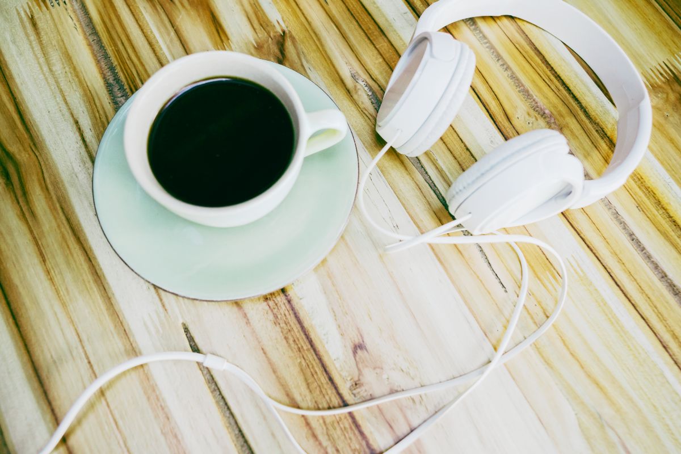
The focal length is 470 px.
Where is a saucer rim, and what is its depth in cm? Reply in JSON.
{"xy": [268, 290], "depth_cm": 25.1}
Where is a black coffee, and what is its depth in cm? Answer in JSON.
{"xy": [221, 142], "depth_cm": 25.8}
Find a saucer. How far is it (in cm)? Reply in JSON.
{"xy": [227, 247], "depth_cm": 25.8}
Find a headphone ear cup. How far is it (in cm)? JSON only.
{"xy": [517, 184], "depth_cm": 25.2}
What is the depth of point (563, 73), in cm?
33.9
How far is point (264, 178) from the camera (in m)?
0.251
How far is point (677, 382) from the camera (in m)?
0.295
